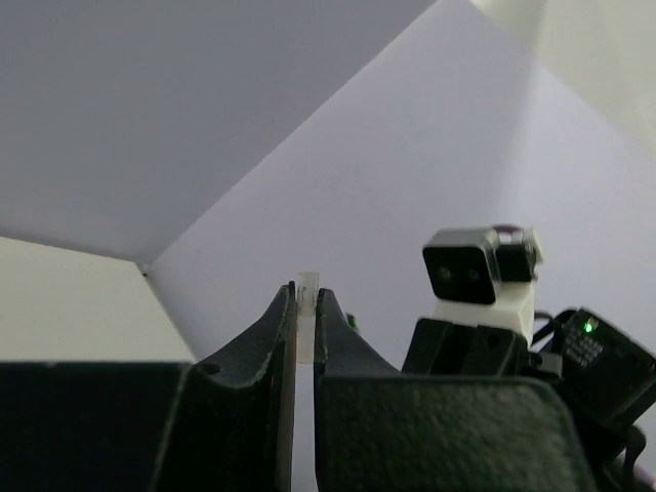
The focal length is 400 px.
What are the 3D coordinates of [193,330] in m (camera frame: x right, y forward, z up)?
(-0.281, 0.843, -0.172)

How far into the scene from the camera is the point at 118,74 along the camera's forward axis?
51.7 centimetres

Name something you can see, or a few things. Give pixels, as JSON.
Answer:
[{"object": "cap", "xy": [308, 282]}]

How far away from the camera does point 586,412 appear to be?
24.1cm

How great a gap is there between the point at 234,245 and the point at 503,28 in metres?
0.70

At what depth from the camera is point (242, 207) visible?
86.5 centimetres

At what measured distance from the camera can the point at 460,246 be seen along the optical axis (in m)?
0.23

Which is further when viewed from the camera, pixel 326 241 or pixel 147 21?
pixel 326 241

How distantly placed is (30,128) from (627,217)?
0.91 m

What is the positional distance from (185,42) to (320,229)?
0.40 meters

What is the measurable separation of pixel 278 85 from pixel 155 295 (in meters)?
0.49

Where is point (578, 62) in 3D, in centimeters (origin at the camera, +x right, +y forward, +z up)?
(48.2, 75.8, 35.7)

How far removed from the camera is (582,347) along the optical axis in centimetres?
24.8

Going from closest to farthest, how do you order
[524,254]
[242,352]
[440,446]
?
[440,446]
[242,352]
[524,254]

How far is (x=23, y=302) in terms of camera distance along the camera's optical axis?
52.3cm

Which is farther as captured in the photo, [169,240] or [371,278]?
[169,240]

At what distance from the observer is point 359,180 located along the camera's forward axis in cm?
80.8

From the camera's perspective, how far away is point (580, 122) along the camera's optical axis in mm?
719
